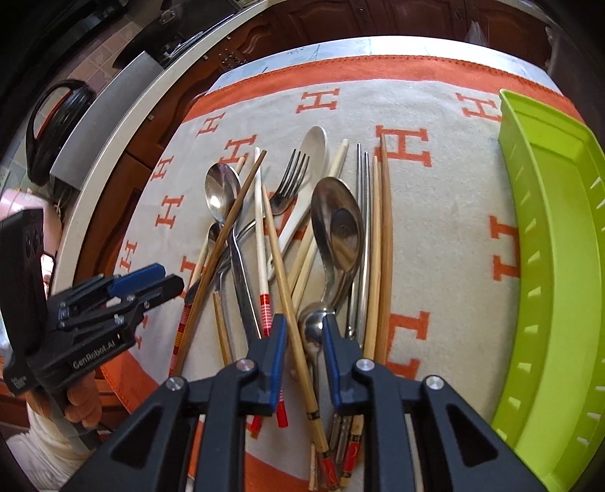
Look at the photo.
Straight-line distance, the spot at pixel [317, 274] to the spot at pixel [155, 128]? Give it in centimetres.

Approx. 48.6 centimetres

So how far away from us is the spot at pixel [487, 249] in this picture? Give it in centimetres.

Approx. 11.4 centimetres

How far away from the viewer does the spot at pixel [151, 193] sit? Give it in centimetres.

Approx. 29.2 centimetres

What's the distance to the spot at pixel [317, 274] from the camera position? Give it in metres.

Approx. 0.155 metres

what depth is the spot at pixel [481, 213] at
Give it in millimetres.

Approx. 121 millimetres

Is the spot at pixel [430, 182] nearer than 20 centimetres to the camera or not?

Yes

